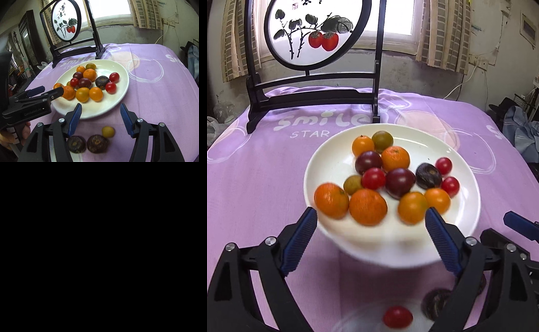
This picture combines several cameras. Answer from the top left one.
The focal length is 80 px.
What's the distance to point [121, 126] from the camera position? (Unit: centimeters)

Around 14.9 cm

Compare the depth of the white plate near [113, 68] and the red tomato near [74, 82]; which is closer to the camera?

The red tomato

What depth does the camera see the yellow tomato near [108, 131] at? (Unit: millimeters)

Around 131 mm

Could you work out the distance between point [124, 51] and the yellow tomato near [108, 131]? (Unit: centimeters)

Around 37.1 cm

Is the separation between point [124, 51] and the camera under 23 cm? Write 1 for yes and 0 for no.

0

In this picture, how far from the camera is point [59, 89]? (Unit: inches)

Around 5.5 in

